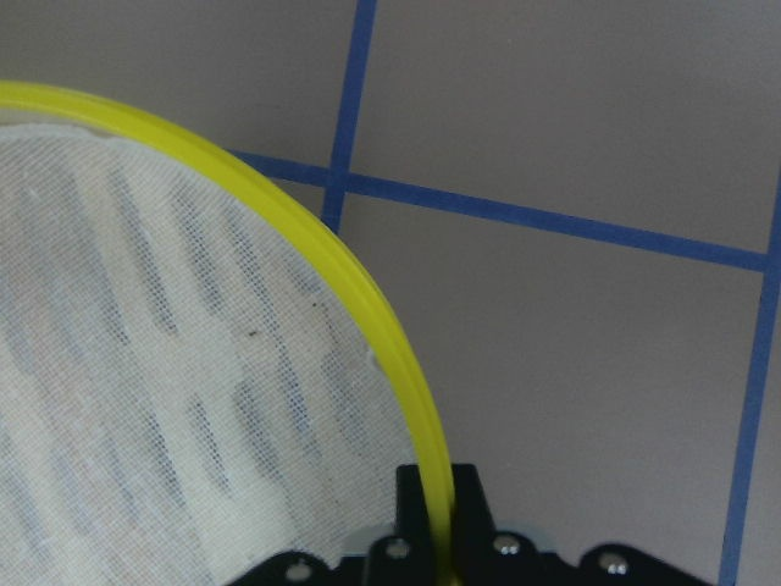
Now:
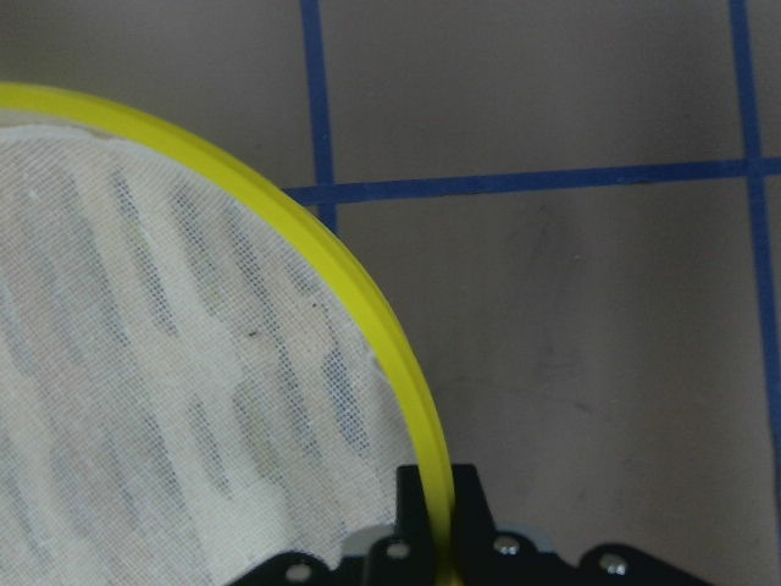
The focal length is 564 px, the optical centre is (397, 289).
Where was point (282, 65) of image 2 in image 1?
out of view
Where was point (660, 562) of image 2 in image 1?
on the gripper
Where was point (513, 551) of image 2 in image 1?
on the gripper
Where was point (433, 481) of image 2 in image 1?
moved
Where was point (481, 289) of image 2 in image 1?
out of view
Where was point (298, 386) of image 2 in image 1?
moved
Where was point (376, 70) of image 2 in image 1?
out of view
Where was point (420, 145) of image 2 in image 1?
out of view
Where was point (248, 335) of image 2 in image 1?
moved
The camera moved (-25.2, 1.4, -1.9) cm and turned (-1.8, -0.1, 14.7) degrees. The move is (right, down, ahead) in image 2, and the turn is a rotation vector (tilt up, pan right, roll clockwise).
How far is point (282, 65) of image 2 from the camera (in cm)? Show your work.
Match in image 1: out of view, so can't triangulate
Depth ≈ 29.1 cm
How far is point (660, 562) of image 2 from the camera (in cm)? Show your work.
Match in image 1: it moves with the camera, so can't triangulate
Depth ≈ 10.6 cm
